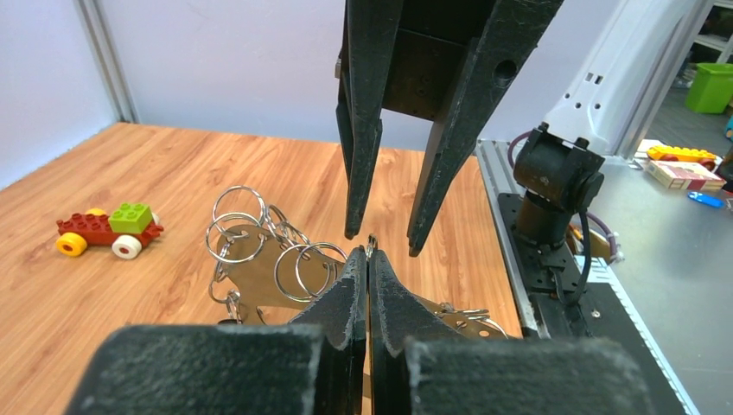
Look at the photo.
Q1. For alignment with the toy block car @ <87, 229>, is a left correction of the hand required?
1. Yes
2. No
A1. 1

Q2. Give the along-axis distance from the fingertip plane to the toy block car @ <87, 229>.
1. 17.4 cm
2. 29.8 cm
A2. 1

